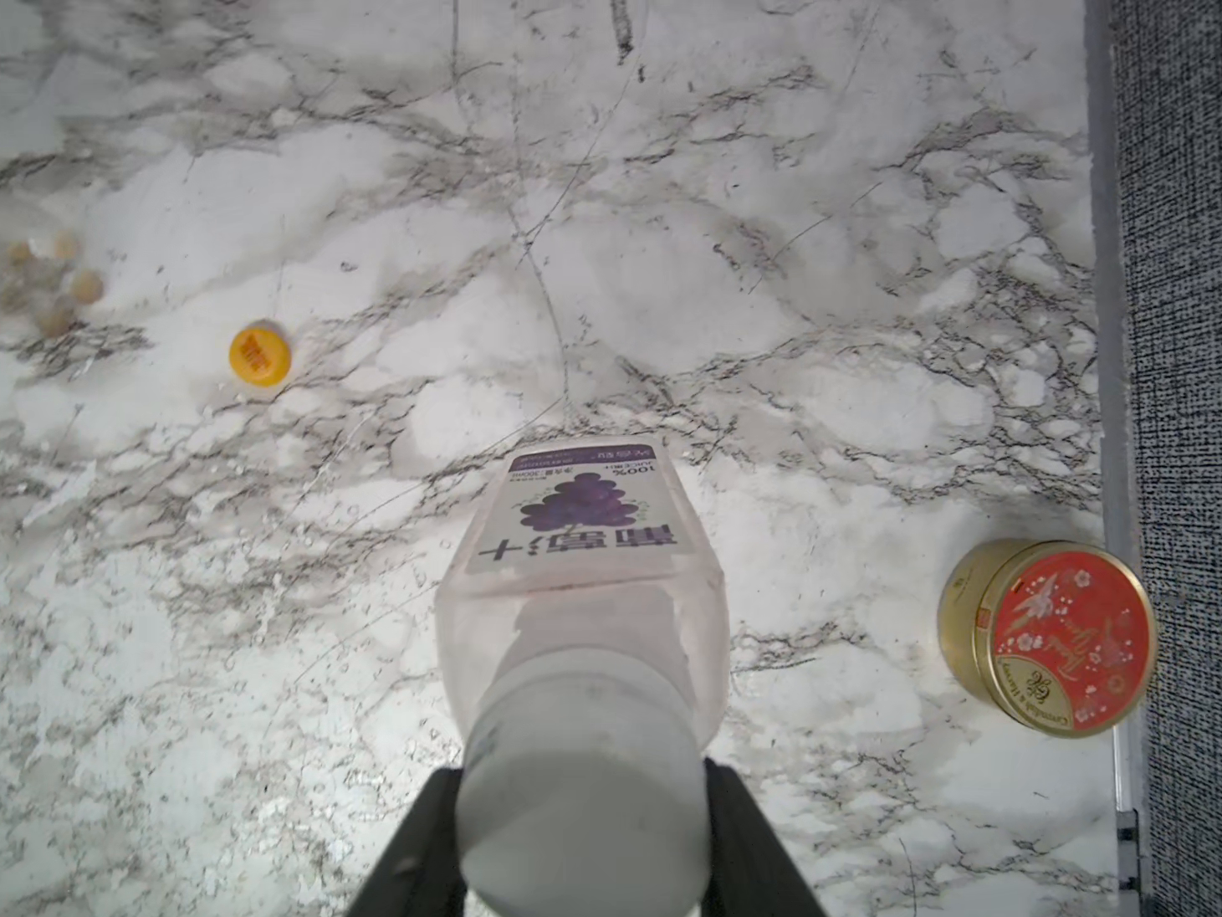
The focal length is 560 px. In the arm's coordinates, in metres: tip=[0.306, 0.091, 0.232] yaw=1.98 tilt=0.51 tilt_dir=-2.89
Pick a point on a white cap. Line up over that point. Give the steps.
White cap: at (585, 834)
Where the gripper would land: (599, 807)
Error right in the picture ~ -0.004 m
Error up in the picture ~ 0.006 m, ignoring height (the point only appears below the landing spot because of the viewpoint)
Picture right, in the arm's axes = (cos(yaw), sin(yaw)) = (cos(1.98), sin(1.98)) = (-0.398, 0.917)
Picture up, in the arm's axes = (-sin(yaw), cos(yaw)) = (-0.917, -0.398)
Move = error right * picture right + error up * picture up = -0.004 * (-0.398, 0.917) + 0.006 * (-0.917, -0.398) = (-0.004, -0.006) m
New position = tip + move = (0.306, 0.091) + (-0.004, -0.006) = (0.302, 0.085) m
Distance to move = sqrt((-0.004)**2 + (-0.006)**2) = 0.007 m
Already lined up (within 0.02 m)? 0.007 < 0.02, so yes
